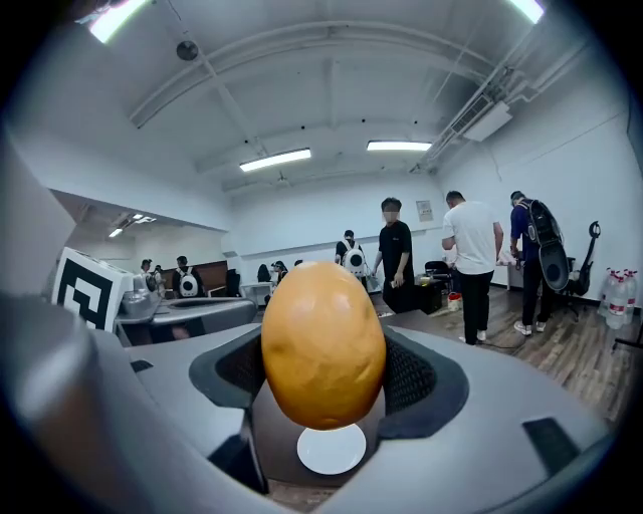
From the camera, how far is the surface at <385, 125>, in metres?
approximately 1.800 metres
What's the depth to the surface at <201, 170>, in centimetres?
approximately 216.3 centimetres
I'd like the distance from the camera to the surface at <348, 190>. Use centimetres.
approximately 288.5 centimetres
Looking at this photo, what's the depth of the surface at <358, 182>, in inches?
approximately 112.6 inches
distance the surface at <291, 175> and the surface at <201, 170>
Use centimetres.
approximately 177.6 centimetres
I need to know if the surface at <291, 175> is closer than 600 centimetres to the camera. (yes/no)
yes
